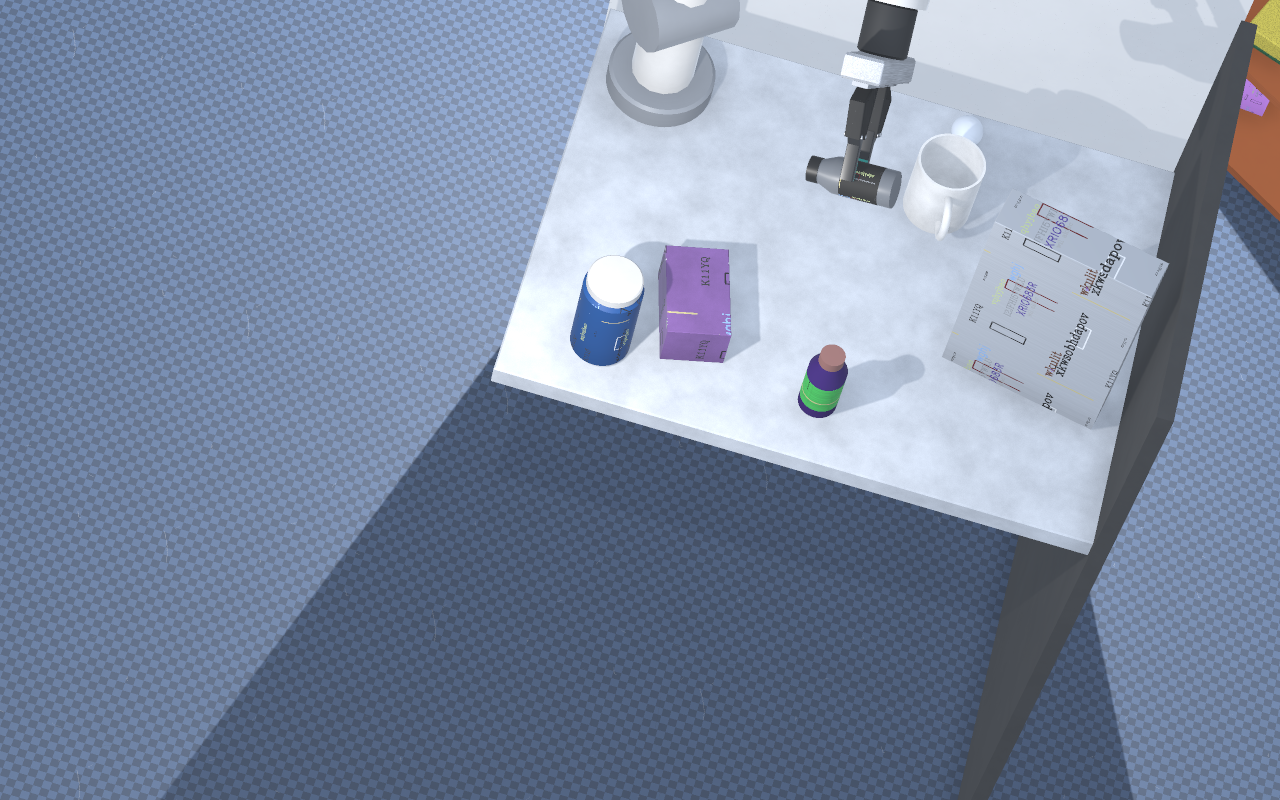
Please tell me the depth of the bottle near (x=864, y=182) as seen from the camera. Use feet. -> 15.2 feet
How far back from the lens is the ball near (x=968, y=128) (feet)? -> 16.7 feet
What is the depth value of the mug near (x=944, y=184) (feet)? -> 16.7 feet
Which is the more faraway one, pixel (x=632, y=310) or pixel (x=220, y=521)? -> pixel (x=220, y=521)
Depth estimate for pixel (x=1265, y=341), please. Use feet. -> 19.9 feet
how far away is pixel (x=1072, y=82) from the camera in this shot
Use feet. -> 17.2 feet
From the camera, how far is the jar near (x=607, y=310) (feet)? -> 15.7 feet
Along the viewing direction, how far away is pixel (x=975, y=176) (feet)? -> 16.5 feet
